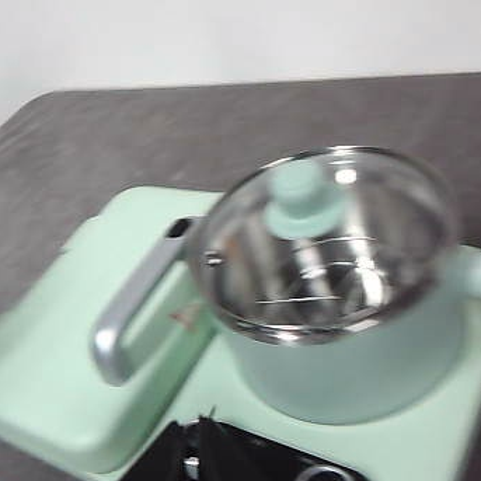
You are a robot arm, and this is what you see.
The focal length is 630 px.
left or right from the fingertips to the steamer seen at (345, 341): right
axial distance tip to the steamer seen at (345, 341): 192 mm
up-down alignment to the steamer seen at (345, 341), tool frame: down 72 mm
